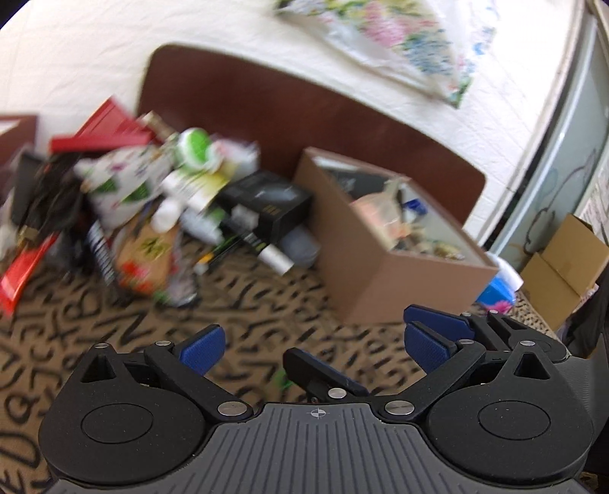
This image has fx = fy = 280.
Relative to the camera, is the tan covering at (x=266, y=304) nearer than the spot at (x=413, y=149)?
Yes.
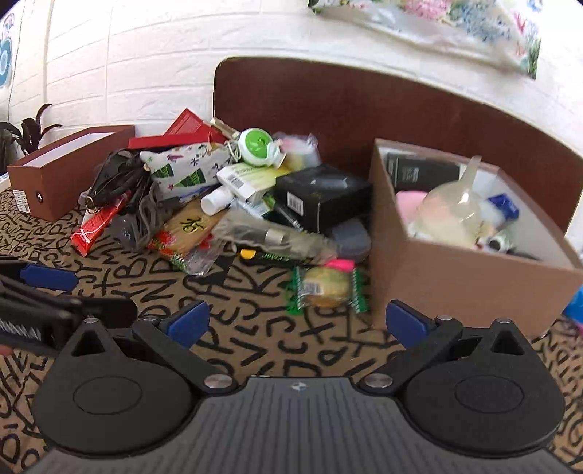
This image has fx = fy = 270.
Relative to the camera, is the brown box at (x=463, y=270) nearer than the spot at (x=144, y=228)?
Yes.
